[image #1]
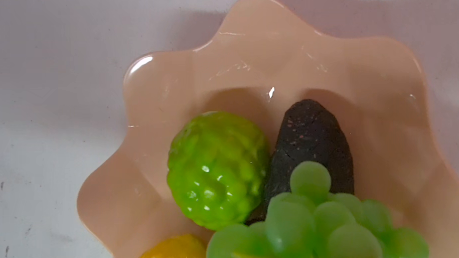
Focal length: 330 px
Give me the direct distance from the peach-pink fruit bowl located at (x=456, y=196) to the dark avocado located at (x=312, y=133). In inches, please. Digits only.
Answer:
3
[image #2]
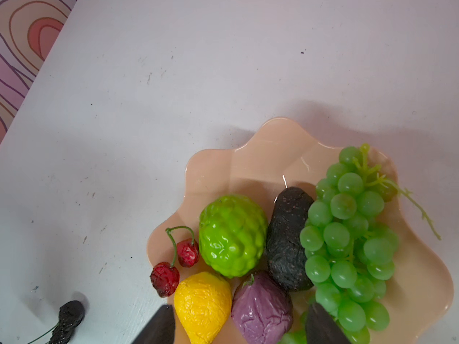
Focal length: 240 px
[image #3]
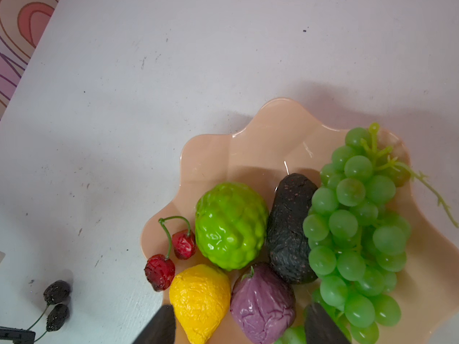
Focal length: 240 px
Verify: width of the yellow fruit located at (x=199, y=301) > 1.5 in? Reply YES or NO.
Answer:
YES
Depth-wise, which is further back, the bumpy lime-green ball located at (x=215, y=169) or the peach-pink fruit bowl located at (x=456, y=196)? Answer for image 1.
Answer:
bumpy lime-green ball
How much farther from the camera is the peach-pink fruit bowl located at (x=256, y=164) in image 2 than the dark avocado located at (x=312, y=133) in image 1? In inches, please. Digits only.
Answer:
3
